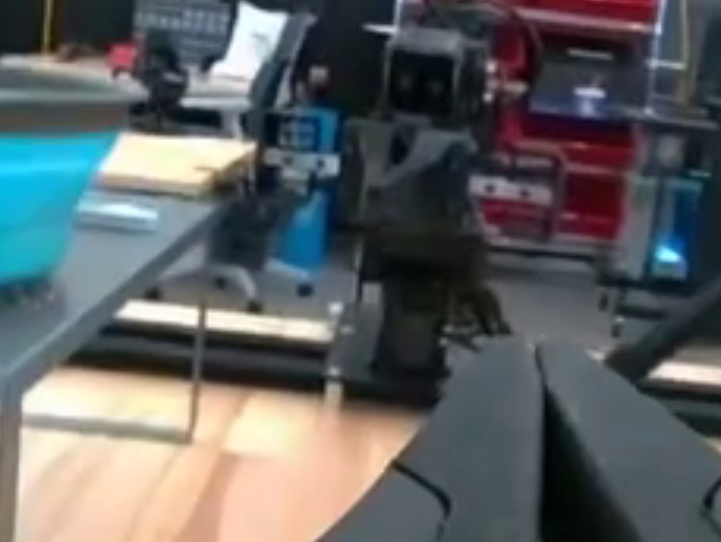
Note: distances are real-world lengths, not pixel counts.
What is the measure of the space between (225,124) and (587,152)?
5.704ft

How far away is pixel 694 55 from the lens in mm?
4483

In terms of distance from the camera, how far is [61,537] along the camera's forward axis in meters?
0.54

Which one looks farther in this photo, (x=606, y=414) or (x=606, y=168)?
(x=606, y=168)

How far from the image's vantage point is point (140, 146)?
7.646ft

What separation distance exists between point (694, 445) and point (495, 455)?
1.5cm

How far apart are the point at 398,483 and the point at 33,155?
313mm

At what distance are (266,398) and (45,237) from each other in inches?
14.41

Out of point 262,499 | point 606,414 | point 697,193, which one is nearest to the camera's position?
point 606,414

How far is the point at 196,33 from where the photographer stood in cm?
461.8

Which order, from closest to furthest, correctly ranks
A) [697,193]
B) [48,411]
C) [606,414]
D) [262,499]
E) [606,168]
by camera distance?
[606,414] → [262,499] → [48,411] → [697,193] → [606,168]

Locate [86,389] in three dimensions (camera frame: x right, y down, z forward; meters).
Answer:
(-0.190, 0.082, 0.737)

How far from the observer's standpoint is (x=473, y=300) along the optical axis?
0.77m

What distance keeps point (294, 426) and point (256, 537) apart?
157 millimetres

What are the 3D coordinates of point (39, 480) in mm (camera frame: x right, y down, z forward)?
(-180, 118, 600)

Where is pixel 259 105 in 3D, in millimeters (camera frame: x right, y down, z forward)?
(-359, -605, 3734)

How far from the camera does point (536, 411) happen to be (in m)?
0.09

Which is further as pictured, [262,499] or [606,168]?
[606,168]

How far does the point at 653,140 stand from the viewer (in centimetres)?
424.4

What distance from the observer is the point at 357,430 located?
0.71 m

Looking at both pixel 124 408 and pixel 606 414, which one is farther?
pixel 124 408

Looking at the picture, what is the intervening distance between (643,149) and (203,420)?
3.86 m

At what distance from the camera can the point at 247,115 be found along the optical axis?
3.70 metres
